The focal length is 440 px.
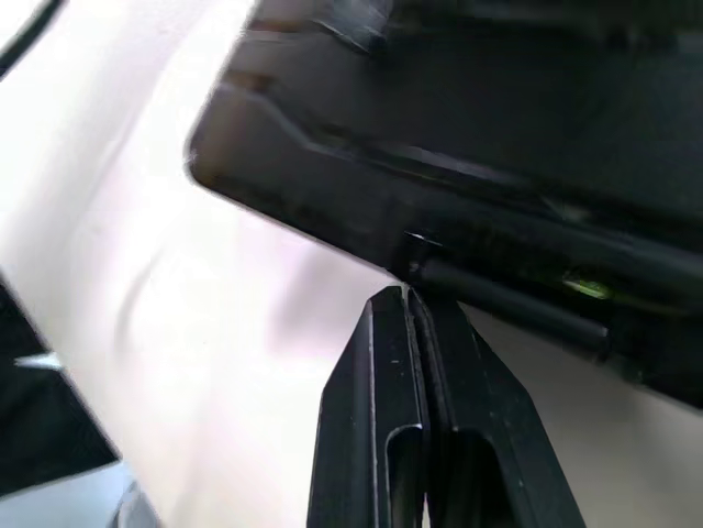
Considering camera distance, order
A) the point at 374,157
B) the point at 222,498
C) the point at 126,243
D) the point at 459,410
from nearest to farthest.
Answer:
the point at 459,410, the point at 374,157, the point at 222,498, the point at 126,243

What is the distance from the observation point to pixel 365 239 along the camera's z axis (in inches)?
3.13

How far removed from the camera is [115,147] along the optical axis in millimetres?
200

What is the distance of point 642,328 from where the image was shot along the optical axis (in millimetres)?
62

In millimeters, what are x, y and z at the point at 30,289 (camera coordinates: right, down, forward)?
(-153, 12, 208)

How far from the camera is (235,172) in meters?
0.092

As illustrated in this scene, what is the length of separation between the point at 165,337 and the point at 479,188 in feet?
0.421

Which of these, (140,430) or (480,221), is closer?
(480,221)

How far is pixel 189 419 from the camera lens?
0.469 feet

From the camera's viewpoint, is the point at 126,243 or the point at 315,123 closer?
the point at 315,123

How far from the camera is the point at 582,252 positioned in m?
0.065

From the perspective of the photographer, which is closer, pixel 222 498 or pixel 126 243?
pixel 222 498

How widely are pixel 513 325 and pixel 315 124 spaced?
0.053 meters

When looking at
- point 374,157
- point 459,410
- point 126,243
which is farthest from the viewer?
point 126,243

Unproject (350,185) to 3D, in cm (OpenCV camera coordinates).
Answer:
(0.1, -1.5, 8.2)

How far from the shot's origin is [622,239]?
0.209ft

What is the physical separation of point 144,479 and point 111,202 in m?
0.118

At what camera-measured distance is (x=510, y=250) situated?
6.9 centimetres

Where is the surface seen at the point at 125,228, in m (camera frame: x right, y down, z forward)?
(-0.094, -0.016, 0.184)

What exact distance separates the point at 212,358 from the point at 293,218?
7.8 centimetres

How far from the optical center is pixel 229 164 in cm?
9.4

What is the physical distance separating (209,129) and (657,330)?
9.4 cm

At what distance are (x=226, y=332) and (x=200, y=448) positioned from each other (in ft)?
0.122
